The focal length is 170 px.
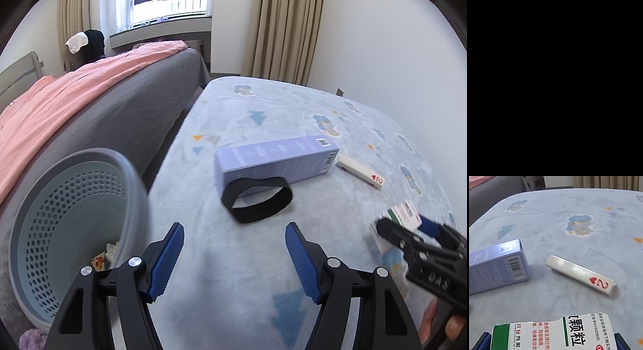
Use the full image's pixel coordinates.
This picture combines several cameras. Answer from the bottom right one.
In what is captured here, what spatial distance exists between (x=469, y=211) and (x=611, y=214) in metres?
0.586

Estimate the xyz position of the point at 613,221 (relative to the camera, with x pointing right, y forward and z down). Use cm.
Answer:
(10.8, 30.9, -8.1)

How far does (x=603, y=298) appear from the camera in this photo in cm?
17.8

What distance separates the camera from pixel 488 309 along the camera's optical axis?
0.604 ft

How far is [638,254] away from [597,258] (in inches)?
2.44

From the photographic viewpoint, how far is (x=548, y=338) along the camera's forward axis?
0.097 meters

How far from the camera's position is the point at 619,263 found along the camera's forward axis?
0.716 feet

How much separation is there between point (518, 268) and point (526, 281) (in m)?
0.022

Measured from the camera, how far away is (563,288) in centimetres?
19.6

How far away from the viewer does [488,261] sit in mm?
184

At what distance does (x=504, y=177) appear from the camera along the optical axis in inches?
36.03

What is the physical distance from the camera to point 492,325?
0.166 m

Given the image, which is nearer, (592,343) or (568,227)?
(592,343)

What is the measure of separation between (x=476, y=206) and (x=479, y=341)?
0.741m

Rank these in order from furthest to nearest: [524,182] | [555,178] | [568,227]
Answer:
[555,178], [524,182], [568,227]

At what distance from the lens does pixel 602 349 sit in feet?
0.295

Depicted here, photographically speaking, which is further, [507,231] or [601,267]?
[507,231]

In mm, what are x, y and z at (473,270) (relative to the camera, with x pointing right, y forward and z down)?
(-96, 184, 6)

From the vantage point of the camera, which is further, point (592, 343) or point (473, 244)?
point (473, 244)

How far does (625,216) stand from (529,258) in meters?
0.218

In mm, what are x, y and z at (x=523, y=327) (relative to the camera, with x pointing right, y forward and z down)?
(-21, 103, 41)

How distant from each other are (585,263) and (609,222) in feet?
0.431

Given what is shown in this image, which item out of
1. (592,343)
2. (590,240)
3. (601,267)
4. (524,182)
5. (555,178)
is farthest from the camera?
(555,178)
